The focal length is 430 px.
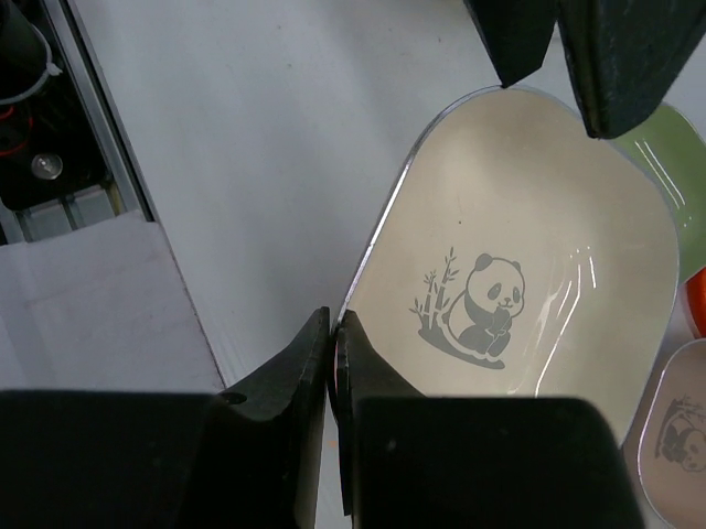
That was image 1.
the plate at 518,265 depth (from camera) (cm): 18.5
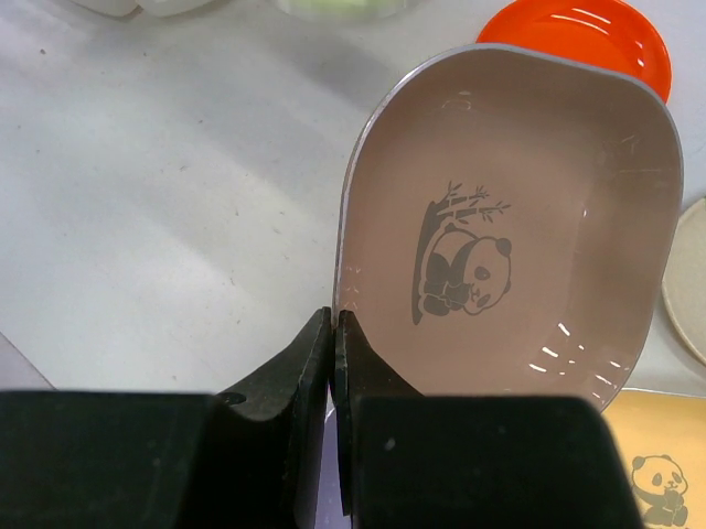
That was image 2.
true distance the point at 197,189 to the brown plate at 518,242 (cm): 28.0
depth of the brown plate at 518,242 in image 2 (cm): 18.1
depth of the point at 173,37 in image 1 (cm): 32.8
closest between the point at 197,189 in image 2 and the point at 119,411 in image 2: point at 119,411 in image 2
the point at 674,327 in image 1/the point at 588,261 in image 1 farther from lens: point at 674,327 in image 1
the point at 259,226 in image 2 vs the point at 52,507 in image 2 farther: point at 259,226 in image 2
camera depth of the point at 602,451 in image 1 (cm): 3.2
